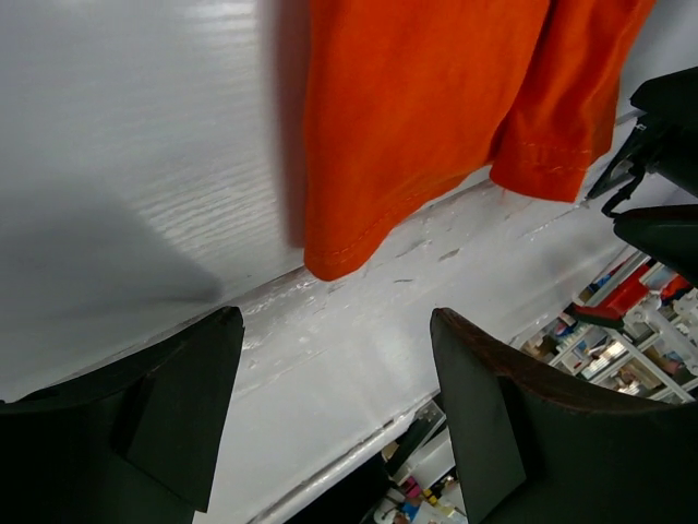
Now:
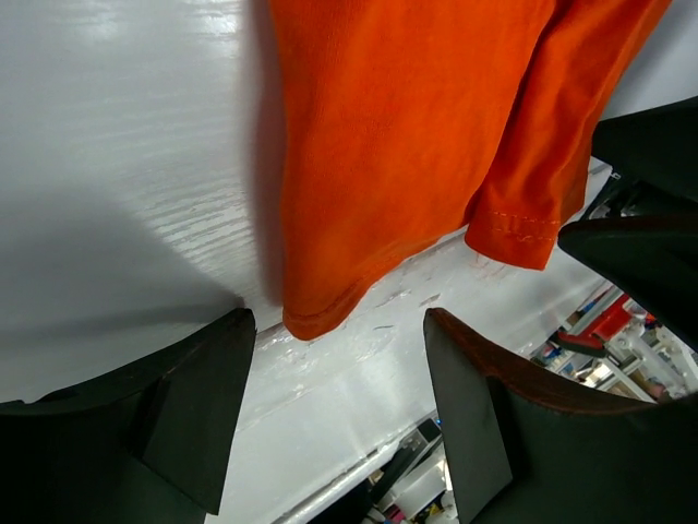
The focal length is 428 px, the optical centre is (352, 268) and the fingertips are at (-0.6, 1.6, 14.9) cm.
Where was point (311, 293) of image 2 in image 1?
[334, 228]
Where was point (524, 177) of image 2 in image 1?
[553, 103]
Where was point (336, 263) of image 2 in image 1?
[359, 195]
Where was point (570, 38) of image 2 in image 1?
out of view
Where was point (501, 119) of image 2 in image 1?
[532, 35]
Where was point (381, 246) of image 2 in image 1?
[405, 178]
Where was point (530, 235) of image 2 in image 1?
[560, 165]
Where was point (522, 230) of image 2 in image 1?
[552, 161]
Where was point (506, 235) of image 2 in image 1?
[534, 167]
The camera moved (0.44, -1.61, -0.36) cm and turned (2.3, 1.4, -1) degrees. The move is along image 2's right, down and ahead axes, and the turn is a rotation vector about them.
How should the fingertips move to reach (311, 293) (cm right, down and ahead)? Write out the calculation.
Match in image 1: (334, 228)
Lens distortion: small
Without the rotation = (334, 228) rotated by (-2.3, -1.4, 1) degrees = (324, 245)
Disparity in y = 245 − 293 = -48 px
Pixels from centre = 245 − 268 = -23 px
Depth = (focal length × move down − pixels from centre × move ahead) / disparity = (428 × (-1.61) − (-23) × (-0.36)) / (-48) = (-689.08 − 8.28) / (-48) = -697.36 / (-48) = 14.5 cm
Right of the camera = (x − centre x) × depth / focal length = (311 − 352) × 14.5 / 428 = -1.4 cm
Down from the camera = (y − centre y) × depth / focal length = (293 − 268) × 14.5 / 428 = 0.8 cm
From the fingertips = (right, down, depth) − fingertips = (-1.4, 0.8, 14.5) − (-0.6, 1.6, 14.9) = (-0.8, -0.8, -0.4) cm
Between the fingers? yes
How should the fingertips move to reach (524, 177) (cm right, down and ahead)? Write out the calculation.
Match in image 1: (553, 103)
Lens distortion: small
Without the rotation = (553, 103) rotated by (-2.3, -1.4, 1) degrees = (540, 127)
Disparity in y = 127 − 177 = -50 px
Pixels from centre = 127 − 268 = -141 px
Depth = (focal length × move down − pixels from centre × move ahead) / disparity = (428 × (-1.61) − (-141) × (-0.36)) / (-50) = (-689.08 − 50.76) / (-50) = -739.84 / (-50) = 14.8 cm
Right of the camera = (x − centre x) × depth / focal length = (524 − 352) × 14.8 / 428 = 5.9 cm
Down from the camera = (y − centre y) × depth / focal length = (177 − 268) × 14.8 / 428 = -3.1 cm
From the fingertips = (right, down, depth) − fingertips = (5.9, -3.1, 14.8) − (-0.6, 1.6, 14.9) = (6.5, -4.7, -0.1) cm
Between the fingers? no
